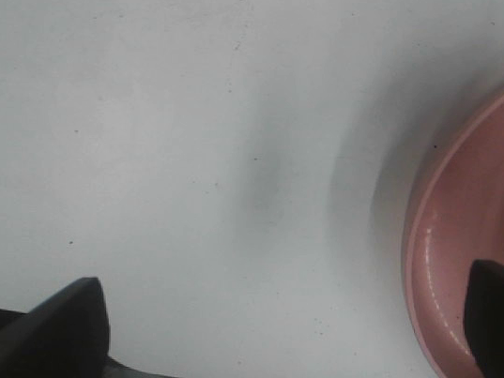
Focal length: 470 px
- In the direction the fingers point, how far is the pink plate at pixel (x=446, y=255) ahead of the jaws (centimetres)? Round it. Answer in JSON.
- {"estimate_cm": 12}
- how far left or right do the fingers have to go to be in line with the pink plate
I need it in centimetres. Round it. Answer in JSON. Use signs: + is right.
- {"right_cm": 10}
